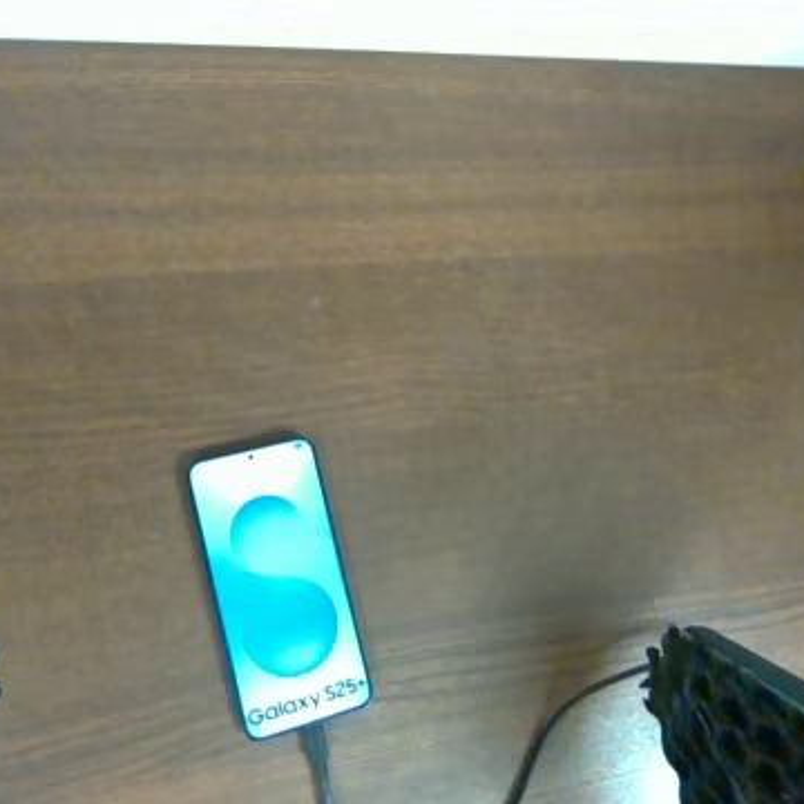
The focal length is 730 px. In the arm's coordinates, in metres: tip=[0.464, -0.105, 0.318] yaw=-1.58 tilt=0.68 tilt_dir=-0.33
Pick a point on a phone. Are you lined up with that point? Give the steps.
Phone: pixel (255, 483)
Spot straight below the gripper: (185, 567)
Error right in the picture ≈ 0.037 m
Error up in the picture ≈ 0.047 m
Picture right, in the arm's axes = (cos(yaw), sin(yaw)) = (cos(-1.58), sin(-1.58)) = (-0.009, -1.000)
Picture up, in the arm's axes = (-sin(yaw), cos(yaw)) = (1.000, -0.009)
Move = error right × picture right + error up × picture up = 0.037 × (-0.009, -1.000) + 0.047 × (1.000, -0.009) = (0.047, -0.037) m
New position = tip + move = (0.464, -0.105) + (0.047, -0.037) = (0.511, -0.142) m
Length of the move = √(0.047² + (-0.037)²) = 0.060 m
Lined up (within 0.02 m)? 0.060 ≥ 0.02, so no
